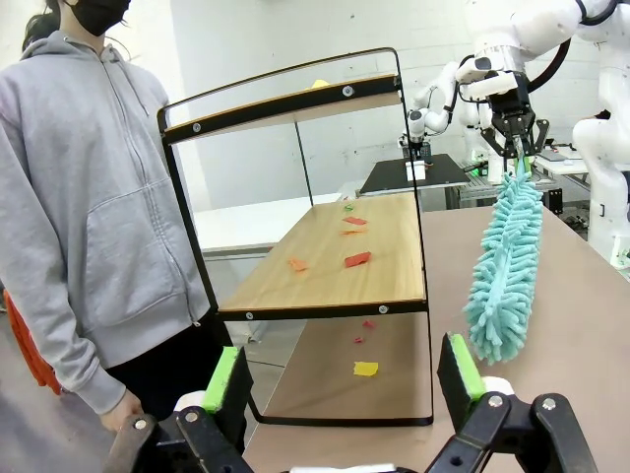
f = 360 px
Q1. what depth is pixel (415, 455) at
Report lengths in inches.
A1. 11.9

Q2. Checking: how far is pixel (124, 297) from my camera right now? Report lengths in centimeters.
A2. 52.7

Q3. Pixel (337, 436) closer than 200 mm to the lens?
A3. no

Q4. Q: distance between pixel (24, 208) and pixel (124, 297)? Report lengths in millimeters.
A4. 223

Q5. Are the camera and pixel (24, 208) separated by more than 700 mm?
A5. no

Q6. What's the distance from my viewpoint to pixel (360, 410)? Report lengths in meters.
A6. 0.383

